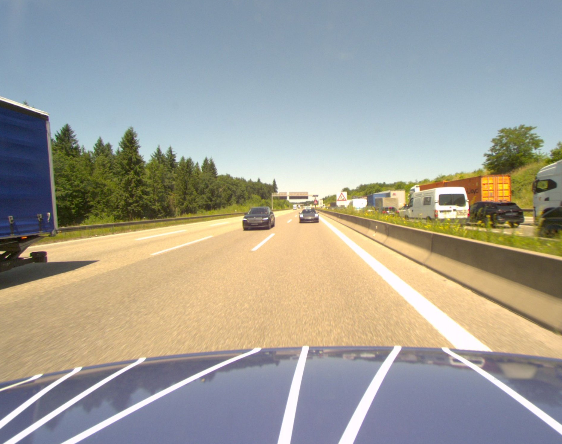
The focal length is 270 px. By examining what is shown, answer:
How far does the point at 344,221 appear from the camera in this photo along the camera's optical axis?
21305 mm

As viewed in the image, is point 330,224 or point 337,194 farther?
point 337,194

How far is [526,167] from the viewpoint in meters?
37.6

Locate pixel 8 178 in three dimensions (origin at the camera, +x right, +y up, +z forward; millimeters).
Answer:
(-5710, 926, 6337)

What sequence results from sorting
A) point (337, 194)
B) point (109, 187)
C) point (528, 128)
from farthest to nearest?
point (109, 187), point (528, 128), point (337, 194)

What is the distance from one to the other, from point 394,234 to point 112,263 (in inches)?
370

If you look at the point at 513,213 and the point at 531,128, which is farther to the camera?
the point at 531,128

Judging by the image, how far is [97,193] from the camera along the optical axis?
69282 millimetres

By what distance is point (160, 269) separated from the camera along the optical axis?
26.9ft

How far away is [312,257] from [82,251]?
34.5 feet

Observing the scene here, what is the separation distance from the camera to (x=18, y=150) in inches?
258

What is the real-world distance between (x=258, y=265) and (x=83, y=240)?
15.6m

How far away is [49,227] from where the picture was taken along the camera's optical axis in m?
7.23

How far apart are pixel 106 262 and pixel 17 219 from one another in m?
3.67

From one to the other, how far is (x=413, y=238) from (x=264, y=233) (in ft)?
35.0

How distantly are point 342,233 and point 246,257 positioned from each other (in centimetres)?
741

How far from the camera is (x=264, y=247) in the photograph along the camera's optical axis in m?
11.6

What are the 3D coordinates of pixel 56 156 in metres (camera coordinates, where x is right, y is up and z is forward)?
(-5.64, 1.68, 7.48)

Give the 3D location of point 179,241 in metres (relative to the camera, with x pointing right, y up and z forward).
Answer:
(-5.28, -1.01, 15.13)

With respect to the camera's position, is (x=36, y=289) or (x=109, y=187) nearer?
(x=36, y=289)

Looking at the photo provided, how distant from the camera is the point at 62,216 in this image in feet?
24.9

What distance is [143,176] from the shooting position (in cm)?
7904

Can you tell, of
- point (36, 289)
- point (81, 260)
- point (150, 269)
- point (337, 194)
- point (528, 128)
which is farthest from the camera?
point (528, 128)
